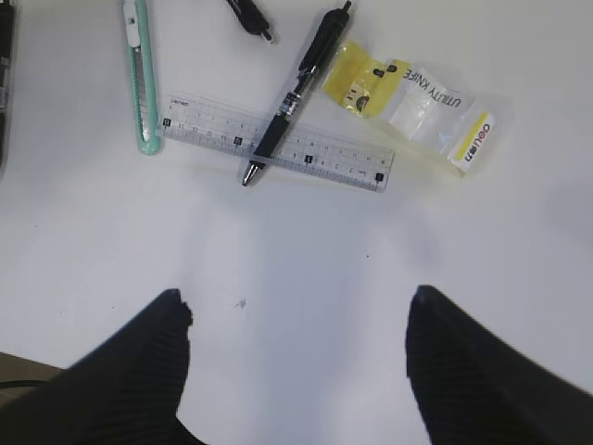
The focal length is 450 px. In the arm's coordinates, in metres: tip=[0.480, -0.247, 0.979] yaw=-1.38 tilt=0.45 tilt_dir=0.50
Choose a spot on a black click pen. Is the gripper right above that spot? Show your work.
Black click pen: at (5, 34)
Where the gripper would land: (329, 241)
Gap right in the image ≈ -0.245 m
Gap up in the image ≈ 0.154 m
Image right, in the arm's axes = (cos(yaw), sin(yaw)) = (cos(-1.38), sin(-1.38)) = (0.190, -0.982)
Image up, in the arm's axes = (-sin(yaw), cos(yaw)) = (0.982, 0.190)
Move = gap right * image right + gap up * image up = -0.245 * (0.190, -0.982) + 0.154 * (0.982, 0.190) = (0.105, 0.270) m
Target = tip + move = (0.480, -0.247) + (0.105, 0.270) = (0.585, 0.023) m
Length of the move = sqrt(0.105^2 + 0.270^2) = 0.290 m
Lined up (within 0.02 m)? 0.290 >= 0.02, so no
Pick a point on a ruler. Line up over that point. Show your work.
Ruler: at (196, 120)
Where the gripper would land: (329, 241)
Gap right in the image ≈ -0.090 m
Gap up in the image ≈ 0.083 m
Image right, in the arm's axes = (cos(yaw), sin(yaw)) = (cos(-1.38), sin(-1.38)) = (0.190, -0.982)
Image up, in the arm's axes = (-sin(yaw), cos(yaw)) = (0.982, 0.190)
Move = gap right * image right + gap up * image up = -0.090 * (0.190, -0.982) + 0.083 * (0.982, 0.190) = (0.064, 0.104) m
Target = tip + move = (0.480, -0.247) + (0.064, 0.104) = (0.544, -0.143) m
Length of the move = sqrt(0.064^2 + 0.104^2) = 0.122 m
Already lined up (within 0.02 m)? 0.122 >= 0.02, so no
